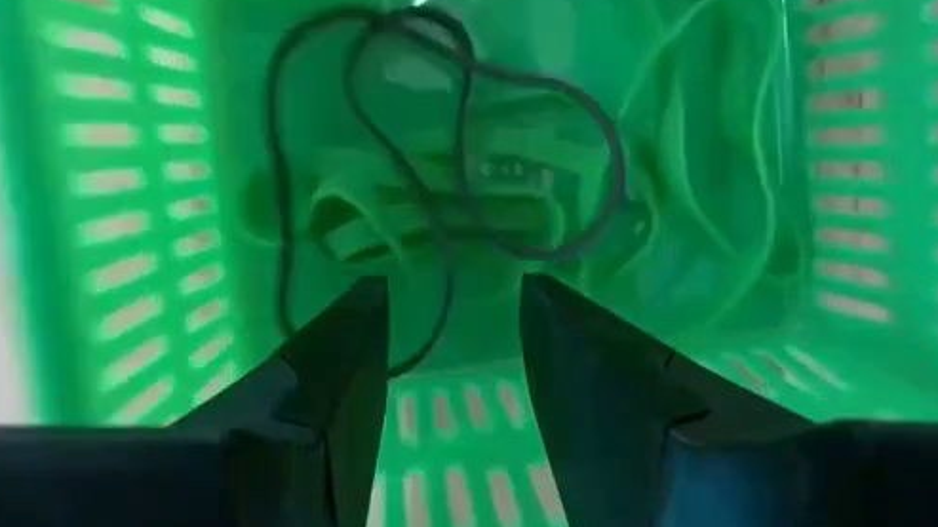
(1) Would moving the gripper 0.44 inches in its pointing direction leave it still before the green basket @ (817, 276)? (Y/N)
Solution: Y
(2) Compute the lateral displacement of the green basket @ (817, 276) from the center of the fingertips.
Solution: Right by 3.1 inches
